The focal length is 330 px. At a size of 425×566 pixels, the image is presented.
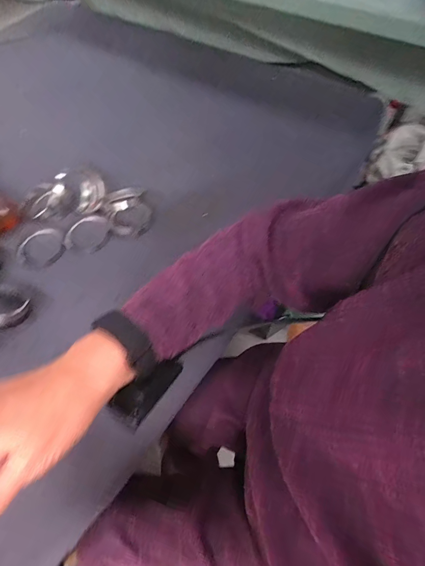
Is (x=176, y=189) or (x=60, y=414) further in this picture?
(x=176, y=189)

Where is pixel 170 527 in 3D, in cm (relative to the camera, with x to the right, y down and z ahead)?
(-5.2, 30.5, 40.9)

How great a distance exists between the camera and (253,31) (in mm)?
638

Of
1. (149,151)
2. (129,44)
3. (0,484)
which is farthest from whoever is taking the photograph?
(149,151)

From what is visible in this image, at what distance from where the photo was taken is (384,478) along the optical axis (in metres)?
0.193

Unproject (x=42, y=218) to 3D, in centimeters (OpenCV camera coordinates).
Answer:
(-28.1, -10.7, 54.1)

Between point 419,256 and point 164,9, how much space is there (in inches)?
32.07

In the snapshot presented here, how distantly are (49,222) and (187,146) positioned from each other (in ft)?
1.731

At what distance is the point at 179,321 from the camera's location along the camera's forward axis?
0.926 feet

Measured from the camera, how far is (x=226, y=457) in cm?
53.1

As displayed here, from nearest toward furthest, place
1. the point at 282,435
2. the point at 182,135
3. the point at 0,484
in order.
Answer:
the point at 0,484 < the point at 282,435 < the point at 182,135

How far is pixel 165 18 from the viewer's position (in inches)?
29.73

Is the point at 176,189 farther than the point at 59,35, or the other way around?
the point at 176,189

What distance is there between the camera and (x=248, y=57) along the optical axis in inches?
29.63

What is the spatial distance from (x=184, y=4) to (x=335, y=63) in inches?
12.93

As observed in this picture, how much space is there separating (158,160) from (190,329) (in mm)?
860

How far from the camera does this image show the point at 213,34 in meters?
0.723

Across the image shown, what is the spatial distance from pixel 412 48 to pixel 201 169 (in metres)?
0.612

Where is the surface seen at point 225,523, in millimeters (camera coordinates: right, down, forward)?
(17, 308, 420)

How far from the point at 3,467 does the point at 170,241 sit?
378 millimetres

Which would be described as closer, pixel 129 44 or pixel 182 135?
pixel 129 44

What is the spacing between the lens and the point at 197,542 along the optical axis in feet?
1.323

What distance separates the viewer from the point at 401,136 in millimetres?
783
